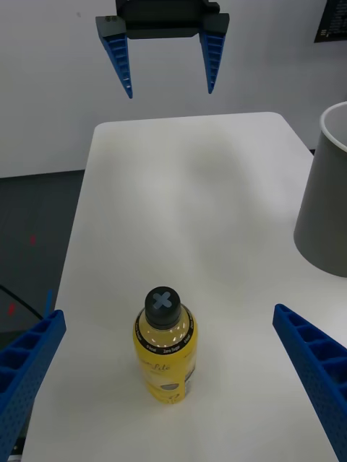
Checking: how far is the black cross-marked cap from my camera right now? Roughly is fine.
9 inches
Please work out how wide the black cross-marked cap is. Roughly is fine.
1 inch
the depth at the bottle? Roughly is fine.
10 inches
